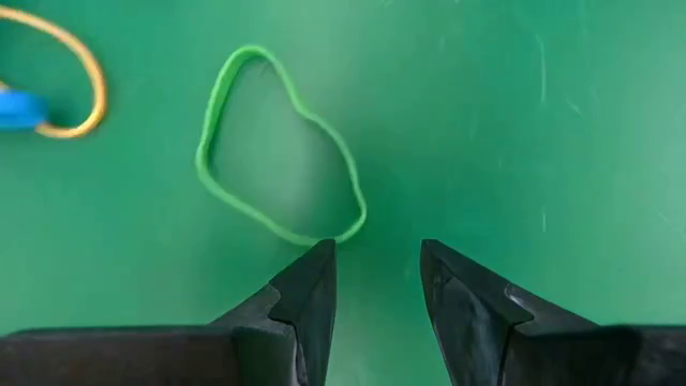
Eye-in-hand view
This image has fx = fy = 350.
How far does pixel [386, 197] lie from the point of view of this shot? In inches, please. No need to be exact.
5 inches
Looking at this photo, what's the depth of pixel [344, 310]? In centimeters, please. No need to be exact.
12 centimeters
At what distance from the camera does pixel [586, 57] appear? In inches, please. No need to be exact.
4 inches
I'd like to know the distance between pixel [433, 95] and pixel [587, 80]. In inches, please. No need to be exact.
2 inches
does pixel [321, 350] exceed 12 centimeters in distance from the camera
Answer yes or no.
No
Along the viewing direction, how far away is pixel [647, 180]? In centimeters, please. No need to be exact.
11 centimeters
